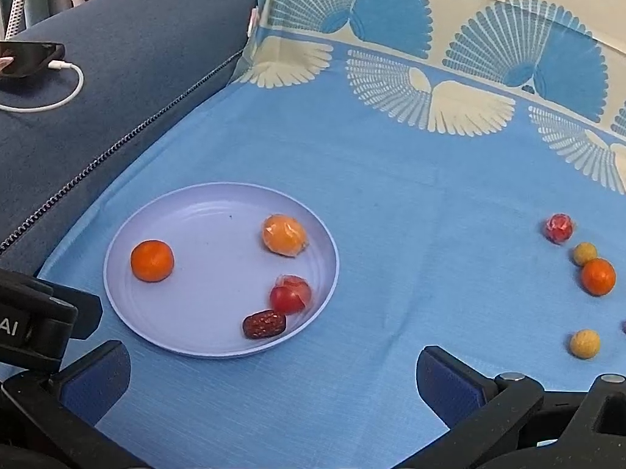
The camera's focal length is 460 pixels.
[request] If the phone near [1, 64] should be pushed toward the red fruit near [293, 293], do the fingers go on its left or right side in the camera image?
[reply] left
[request] In image coordinates where x increases rightward, what sign, negative or positive, does the horizontal displacement from the red fruit near [293, 293] to the phone near [1, 64] have?
[reply] negative
[request] With a close-up lens at one fixed working distance, which of the red fruit near [293, 293] or the lilac plate near [224, 273] would take less scanning to image completely?
[reply] the red fruit
